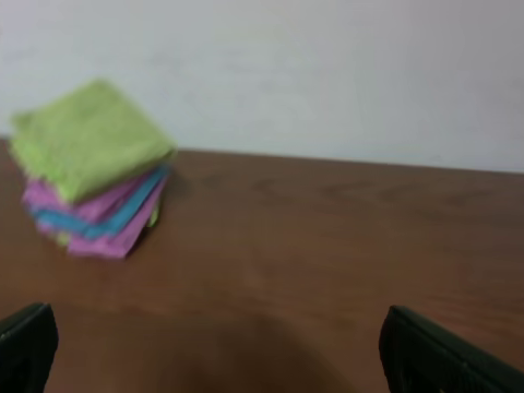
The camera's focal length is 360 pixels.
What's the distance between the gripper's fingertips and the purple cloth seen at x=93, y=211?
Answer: approx. 30.9cm
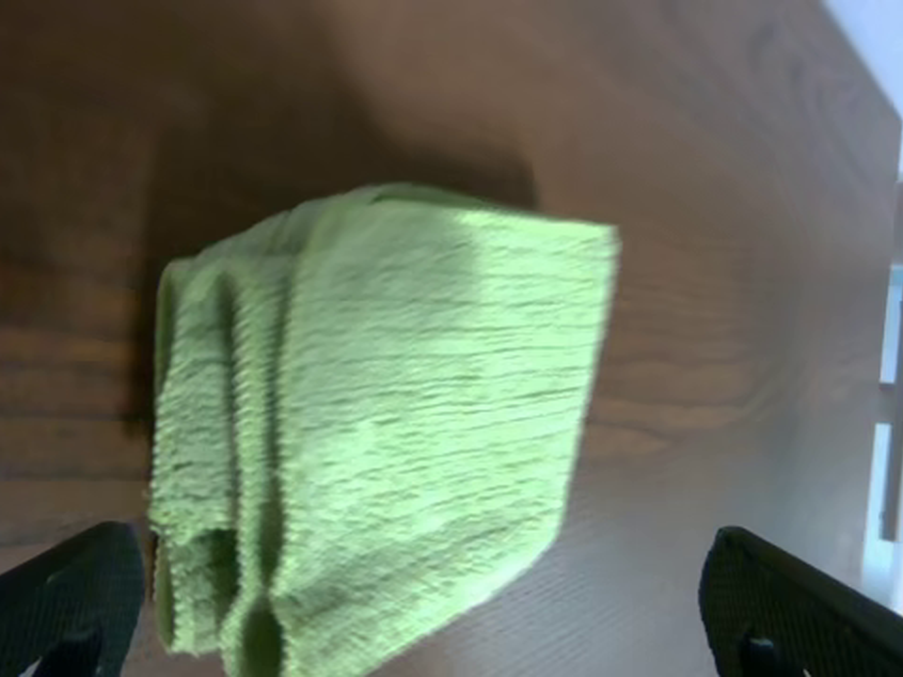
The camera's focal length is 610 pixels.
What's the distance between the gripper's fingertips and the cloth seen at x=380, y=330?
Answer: approx. 6.3cm
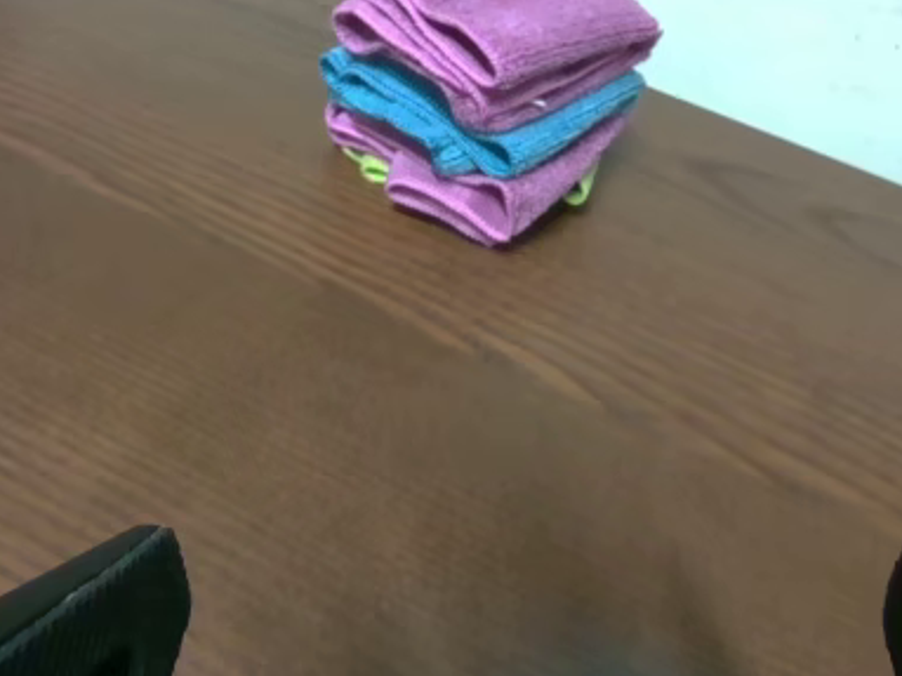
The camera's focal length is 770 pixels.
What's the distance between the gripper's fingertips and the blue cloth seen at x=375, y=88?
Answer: approx. 30.9cm
